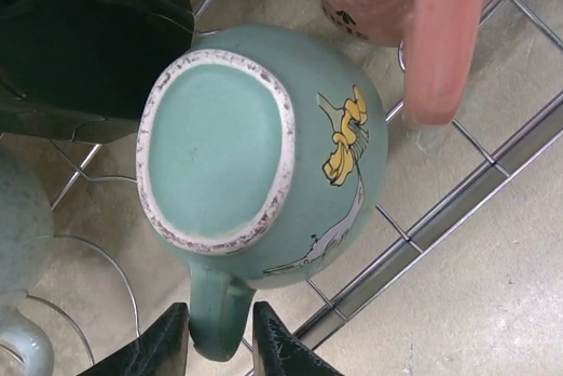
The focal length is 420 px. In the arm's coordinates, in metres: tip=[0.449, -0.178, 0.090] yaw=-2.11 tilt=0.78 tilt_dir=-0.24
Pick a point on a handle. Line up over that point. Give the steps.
Handle: pixel (220, 301)
Spot straight below the gripper: (220, 310)
Gap right in the picture ≈ 0.008 m
Gap up in the picture ≈ 0.010 m
Picture right, in the arm's axes = (cos(yaw), sin(yaw)) = (cos(-2.11), sin(-2.11)) = (-0.513, -0.858)
Picture up, in the arm's axes = (-sin(yaw), cos(yaw)) = (0.858, -0.513)
Move = gap right × picture right + gap up × picture up = 0.008 × (-0.513, -0.858) + 0.010 × (0.858, -0.513) = (0.004, -0.012) m
Target = tip + move = (0.449, -0.178) + (0.004, -0.012) = (0.453, -0.190) m
Distance to move = √(0.004² + (-0.012)²) = 0.013 m
Lined up before the move (within 0.02 m)? 0.013 < 0.02, so yes
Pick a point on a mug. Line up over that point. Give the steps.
Mug: pixel (261, 155)
Spot straight below the gripper: (220, 310)
Gap right in the picture ≈ 0.024 m
Gap up in the picture ≈ 0.049 m
Picture right, in the arm's axes = (cos(yaw), sin(yaw)) = (cos(-2.11), sin(-2.11)) = (-0.513, -0.858)
Picture up, in the arm's axes = (-sin(yaw), cos(yaw)) = (0.858, -0.513)
Move = gap right × picture right + gap up × picture up = 0.024 × (-0.513, -0.858) + 0.049 × (0.858, -0.513) = (0.030, -0.046) m
Target = tip + move = (0.449, -0.178) + (0.030, -0.046) = (0.479, -0.224) m
Distance to move = √(0.030² + (-0.046)²) = 0.055 m
Lined up before the move (within 0.02 m)? 0.055 ≥ 0.02, so no
